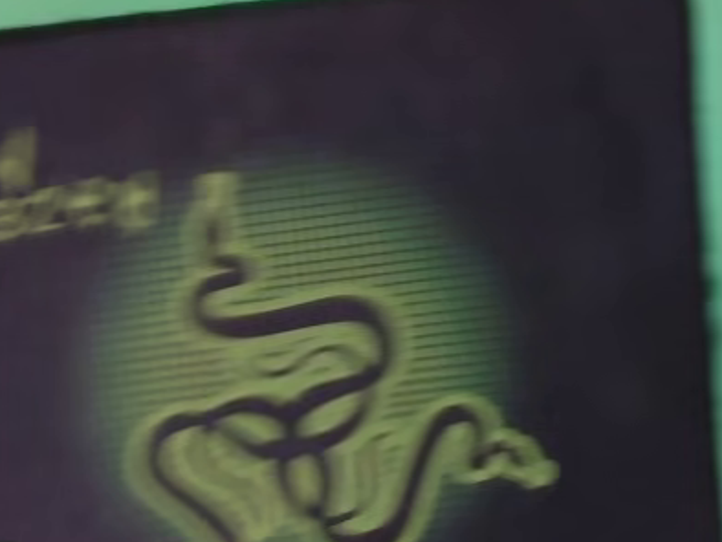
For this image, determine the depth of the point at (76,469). 385 mm
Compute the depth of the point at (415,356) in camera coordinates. 369 mm
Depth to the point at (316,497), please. 373 mm
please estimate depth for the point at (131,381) 382 mm
